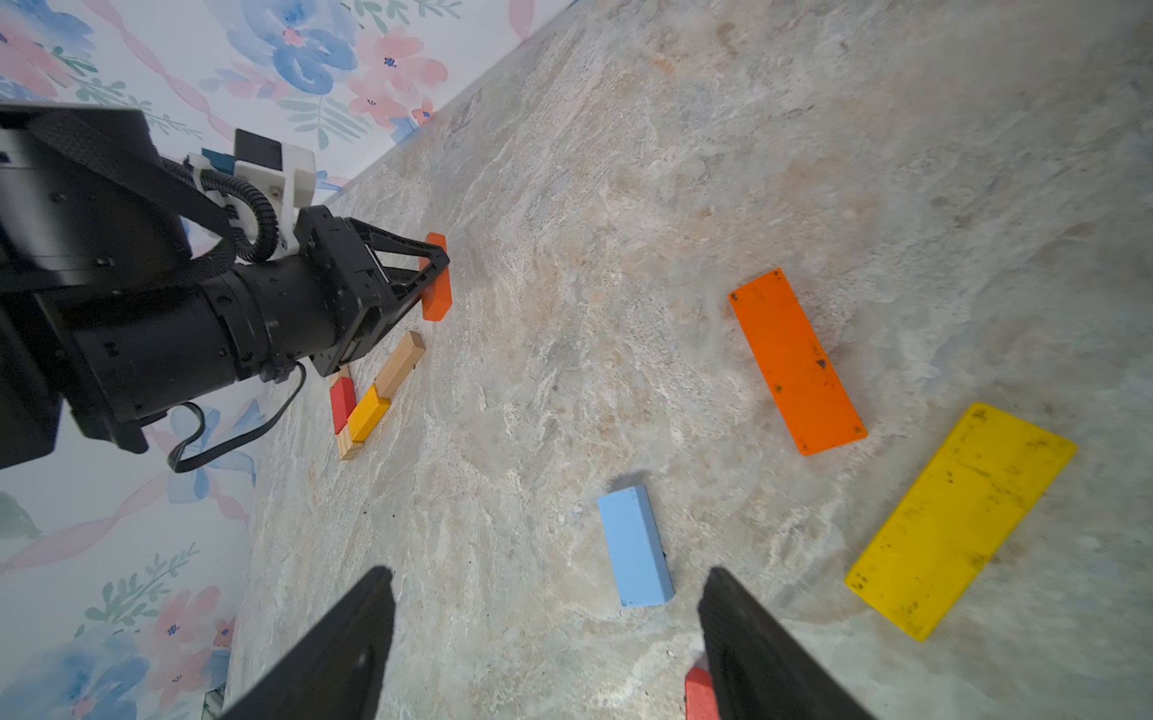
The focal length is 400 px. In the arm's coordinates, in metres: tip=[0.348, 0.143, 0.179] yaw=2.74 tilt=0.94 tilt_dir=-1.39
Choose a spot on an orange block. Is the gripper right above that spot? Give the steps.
Orange block: at (823, 421)
Spot straight below the gripper: (735, 529)
Offset right in the image ≈ 0.050 m
Offset up in the image ≈ 0.051 m
Image right, in the arm's axes = (cos(yaw), sin(yaw)) = (cos(2.74), sin(2.74)) = (-0.920, 0.391)
Image up, in the arm's axes = (-sin(yaw), cos(yaw)) = (-0.391, -0.920)
Move = offset right · image right + offset up · image up = 0.050 · (-0.920, 0.391) + 0.051 · (-0.391, -0.920) = (-0.066, -0.027) m
Target = tip + move = (0.348, 0.143) + (-0.066, -0.027) = (0.282, 0.116) m
Distance to move = √((-0.066)² + (-0.027)²) = 0.071 m
Lined up (within 0.02 m)? 0.071 ≥ 0.02, so no
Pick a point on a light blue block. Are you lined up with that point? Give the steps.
Light blue block: at (626, 513)
Spot straight below the gripper: (735, 529)
Offset right in the image ≈ -0.058 m
Offset up in the image ≈ 0.006 m
Image right, in the arm's axes = (cos(yaw), sin(yaw)) = (cos(2.74), sin(2.74)) = (-0.920, 0.391)
Image up, in the arm's axes = (-sin(yaw), cos(yaw)) = (-0.391, -0.920)
Move = offset right · image right + offset up · image up = -0.058 · (-0.920, 0.391) + 0.006 · (-0.391, -0.920) = (0.051, -0.028) m
Target = tip + move = (0.348, 0.143) + (0.051, -0.028) = (0.399, 0.115) m
Distance to move = √(0.051² + (-0.028)²) = 0.058 m
Lined up (within 0.02 m)? 0.058 ≥ 0.02, so no
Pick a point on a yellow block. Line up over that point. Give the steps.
Yellow block: at (998, 461)
Spot straight below the gripper: (735, 529)
Offset right in the image ≈ 0.106 m
Offset up in the image ≈ 0.031 m
Image right, in the arm's axes = (cos(yaw), sin(yaw)) = (cos(2.74), sin(2.74)) = (-0.920, 0.391)
Image up, in the arm's axes = (-sin(yaw), cos(yaw)) = (-0.391, -0.920)
Move = offset right · image right + offset up · image up = 0.106 · (-0.920, 0.391) + 0.031 · (-0.391, -0.920) = (-0.110, 0.013) m
Target = tip + move = (0.348, 0.143) + (-0.110, 0.013) = (0.238, 0.156) m
Distance to move = √((-0.110)² + 0.013²) = 0.111 m
Lined up already (within 0.02 m)? 0.111 ≥ 0.02, so no
